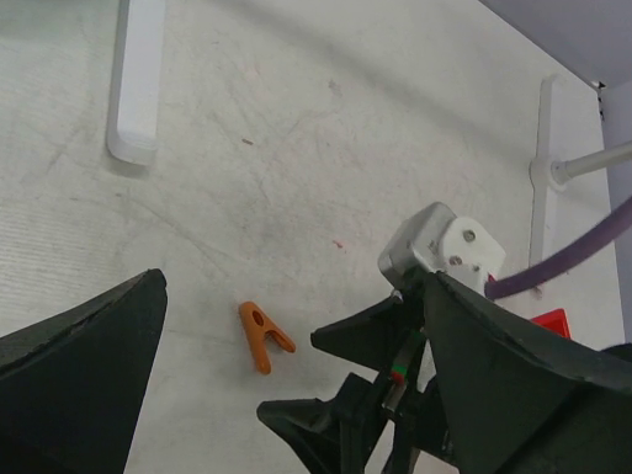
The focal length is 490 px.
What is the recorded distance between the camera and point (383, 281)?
49.1 centimetres

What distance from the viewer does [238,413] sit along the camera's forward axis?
1.233 ft

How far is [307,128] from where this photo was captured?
1.532 feet

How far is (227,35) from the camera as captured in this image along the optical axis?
1.409ft

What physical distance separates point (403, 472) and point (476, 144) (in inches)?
18.71

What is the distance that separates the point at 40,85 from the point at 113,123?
5.5cm

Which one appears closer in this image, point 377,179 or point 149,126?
point 149,126

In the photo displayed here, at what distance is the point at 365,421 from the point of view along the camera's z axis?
0.218 m

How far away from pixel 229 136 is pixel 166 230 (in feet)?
0.335

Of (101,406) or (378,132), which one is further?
(378,132)

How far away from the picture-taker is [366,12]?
548 mm

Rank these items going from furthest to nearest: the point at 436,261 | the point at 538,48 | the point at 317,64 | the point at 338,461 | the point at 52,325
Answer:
the point at 538,48 → the point at 317,64 → the point at 338,461 → the point at 436,261 → the point at 52,325

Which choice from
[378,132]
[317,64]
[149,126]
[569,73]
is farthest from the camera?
[569,73]

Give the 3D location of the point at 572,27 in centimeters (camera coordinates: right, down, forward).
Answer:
(42.9, -35.0, 79.6)

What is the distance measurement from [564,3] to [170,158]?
0.695 m

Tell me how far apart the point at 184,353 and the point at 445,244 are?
231 mm

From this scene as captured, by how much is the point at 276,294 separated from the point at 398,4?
0.401m

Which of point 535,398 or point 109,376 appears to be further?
point 109,376

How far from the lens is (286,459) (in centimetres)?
39.3

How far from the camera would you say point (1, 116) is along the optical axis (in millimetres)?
313

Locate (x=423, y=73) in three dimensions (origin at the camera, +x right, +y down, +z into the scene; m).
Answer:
(0.132, -0.202, 0.593)

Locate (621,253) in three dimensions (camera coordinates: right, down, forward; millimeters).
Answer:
(565, 29, 891)

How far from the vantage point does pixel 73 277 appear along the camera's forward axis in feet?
1.059
